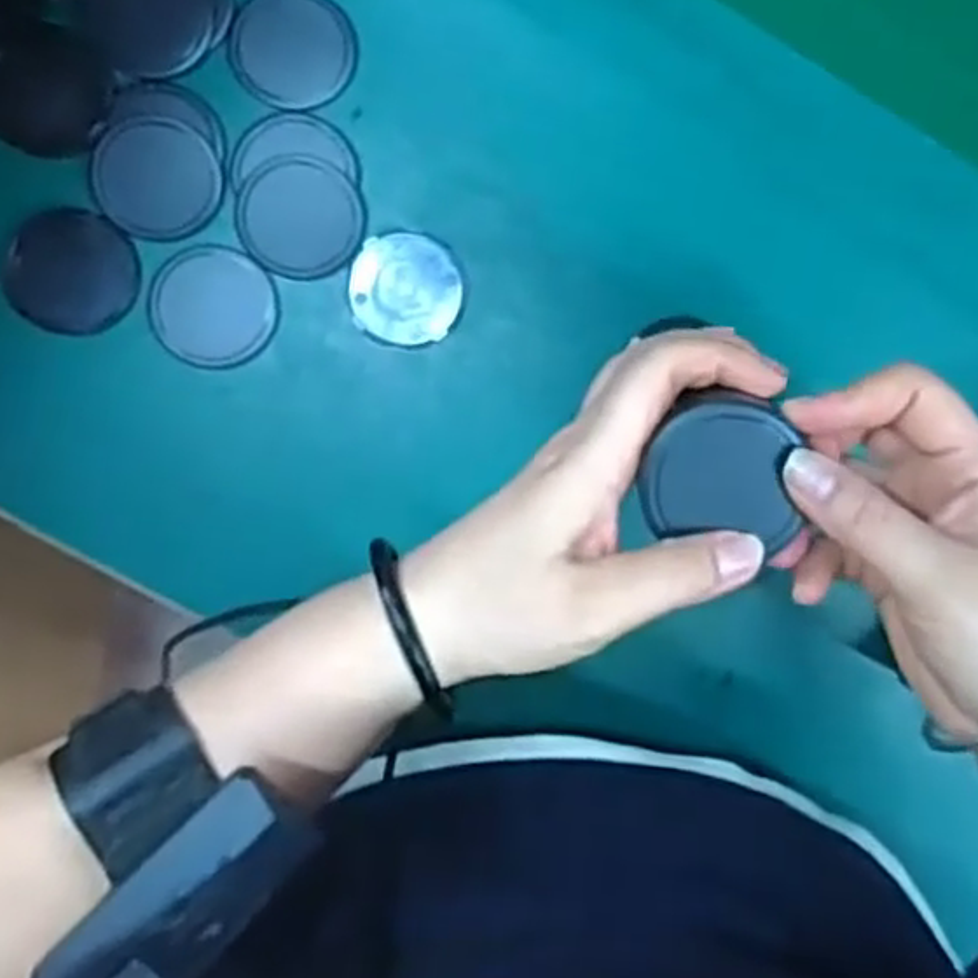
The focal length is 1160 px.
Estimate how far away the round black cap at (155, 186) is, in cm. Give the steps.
Endpoints: (87, 176), (224, 176)
Real size ≈ 5.7 cm
Apparent size = 224 − 87 = 137 px
Distance from the camera = focal length × real size ÷ apparent size = 1160 × 5.7 ÷ 137 = 48.3 cm
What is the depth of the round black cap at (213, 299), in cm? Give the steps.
Endpoints: (147, 307), (279, 307)
Real size ≈ 5.5 cm
Apparent size = 279 − 147 = 132 px
Distance from the camera = focal length × real size ÷ apparent size = 1160 × 5.5 ÷ 132 = 48.3 cm
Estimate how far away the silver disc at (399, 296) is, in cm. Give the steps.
Endpoints: (347, 289), (465, 289)
Real size ≈ 5.1 cm
Apparent size = 465 − 347 = 118 px
Distance from the camera = focal length × real size ÷ apparent size = 1160 × 5.1 ÷ 118 = 50.1 cm
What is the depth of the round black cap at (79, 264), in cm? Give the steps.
Endpoints: (0, 271), (141, 271)
Real size ≈ 5.8 cm
Apparent size = 141 − 0 = 141 px
Distance from the camera = focal length × real size ÷ apparent size = 1160 × 5.8 ÷ 141 = 47.7 cm
